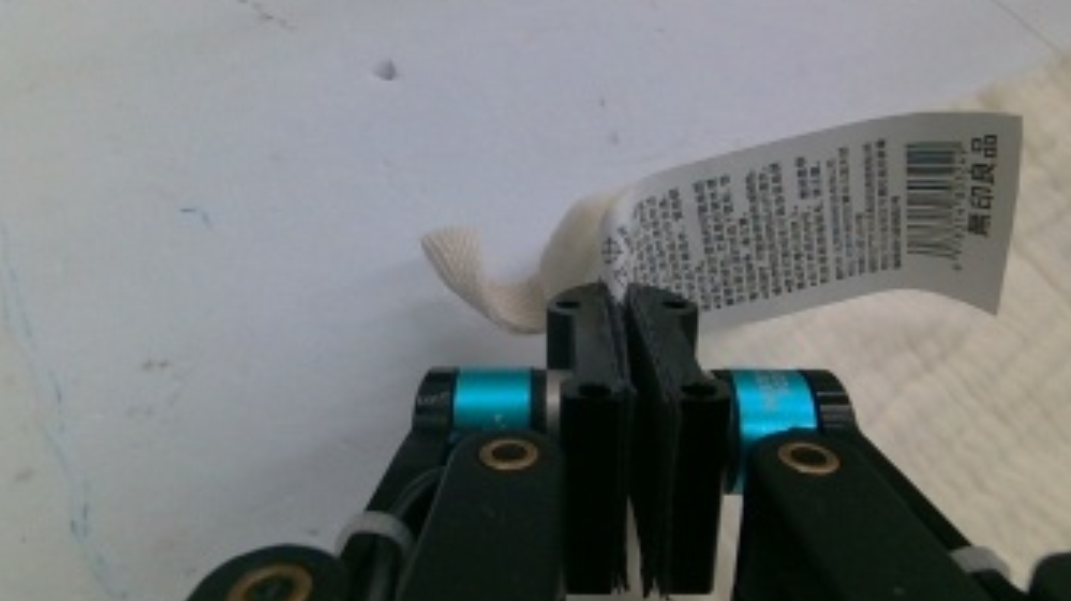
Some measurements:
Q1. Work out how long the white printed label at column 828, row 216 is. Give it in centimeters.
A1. 7.5 cm

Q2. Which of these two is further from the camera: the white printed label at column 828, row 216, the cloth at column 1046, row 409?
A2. The cloth

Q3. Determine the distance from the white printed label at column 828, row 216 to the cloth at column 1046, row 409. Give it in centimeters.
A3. 7.4 cm

